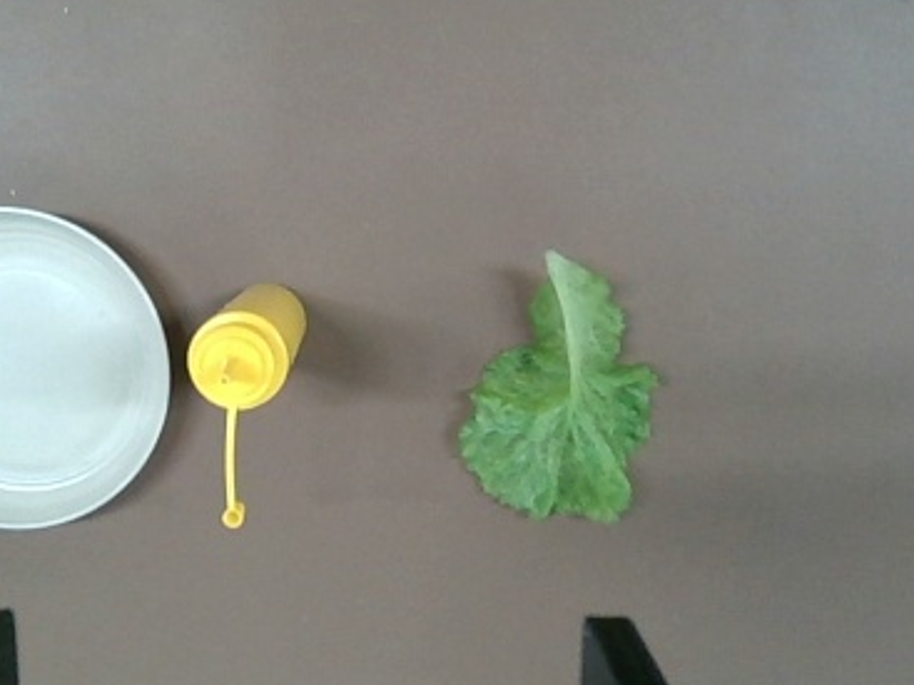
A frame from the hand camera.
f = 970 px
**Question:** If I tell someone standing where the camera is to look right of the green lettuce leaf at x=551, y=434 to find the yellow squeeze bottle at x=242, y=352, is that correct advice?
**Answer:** no

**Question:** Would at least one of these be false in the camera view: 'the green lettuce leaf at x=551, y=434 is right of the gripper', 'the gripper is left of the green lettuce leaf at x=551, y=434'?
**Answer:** no

